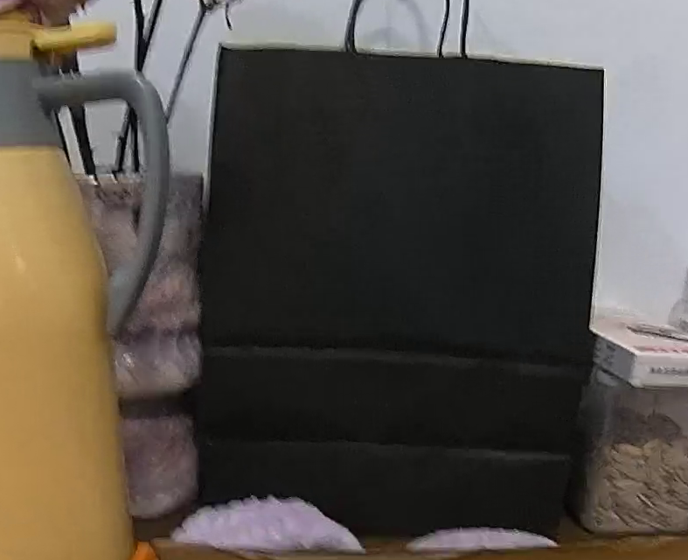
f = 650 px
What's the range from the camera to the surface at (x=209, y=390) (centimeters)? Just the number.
41.5
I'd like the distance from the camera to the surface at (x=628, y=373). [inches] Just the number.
14.5
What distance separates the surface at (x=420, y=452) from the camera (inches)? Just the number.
16.4
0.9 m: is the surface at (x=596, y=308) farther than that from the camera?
nope
